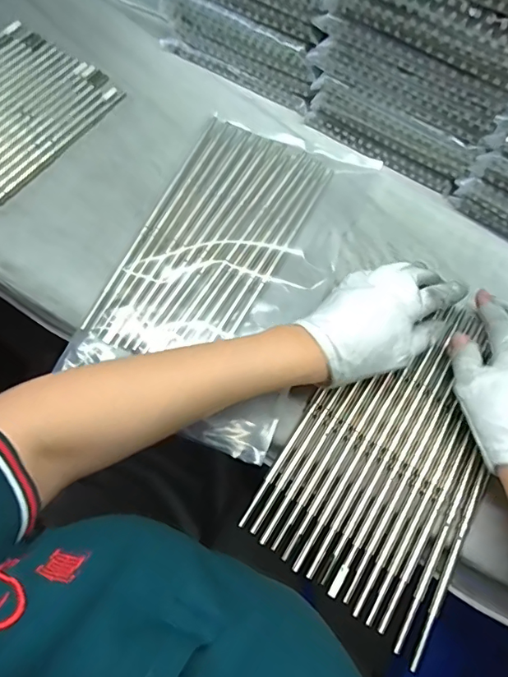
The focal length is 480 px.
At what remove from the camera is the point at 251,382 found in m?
0.333

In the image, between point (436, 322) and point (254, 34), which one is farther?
point (254, 34)

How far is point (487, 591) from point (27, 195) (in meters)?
0.547

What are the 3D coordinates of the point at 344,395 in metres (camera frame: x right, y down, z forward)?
(0.074, 0.047, 0.395)

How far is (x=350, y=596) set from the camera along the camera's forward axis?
1.113 feet

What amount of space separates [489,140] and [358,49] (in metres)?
0.139

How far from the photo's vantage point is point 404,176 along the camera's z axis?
1.648ft

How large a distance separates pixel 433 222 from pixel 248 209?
0.185 meters

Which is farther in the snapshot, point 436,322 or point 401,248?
point 401,248

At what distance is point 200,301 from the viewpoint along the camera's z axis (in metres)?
0.418

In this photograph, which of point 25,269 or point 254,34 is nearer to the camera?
point 25,269

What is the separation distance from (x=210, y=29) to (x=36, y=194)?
0.251 metres

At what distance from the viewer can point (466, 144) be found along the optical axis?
17.12 inches

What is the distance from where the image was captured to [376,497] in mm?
368

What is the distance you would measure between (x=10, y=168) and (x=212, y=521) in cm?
39.6

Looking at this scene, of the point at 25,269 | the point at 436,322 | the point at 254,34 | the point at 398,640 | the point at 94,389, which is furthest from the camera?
the point at 254,34

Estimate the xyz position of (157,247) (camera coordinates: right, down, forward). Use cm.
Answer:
(-8.8, -8.3, 43.4)

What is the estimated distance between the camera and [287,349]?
0.340 metres

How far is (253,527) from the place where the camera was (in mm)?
352

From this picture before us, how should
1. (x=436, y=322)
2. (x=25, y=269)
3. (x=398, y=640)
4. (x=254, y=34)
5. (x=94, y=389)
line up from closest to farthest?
(x=94, y=389)
(x=398, y=640)
(x=436, y=322)
(x=25, y=269)
(x=254, y=34)

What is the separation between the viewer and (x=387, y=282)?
1.231 ft

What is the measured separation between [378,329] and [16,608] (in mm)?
272

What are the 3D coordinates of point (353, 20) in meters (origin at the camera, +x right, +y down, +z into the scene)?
(0.084, -0.271, 0.408)
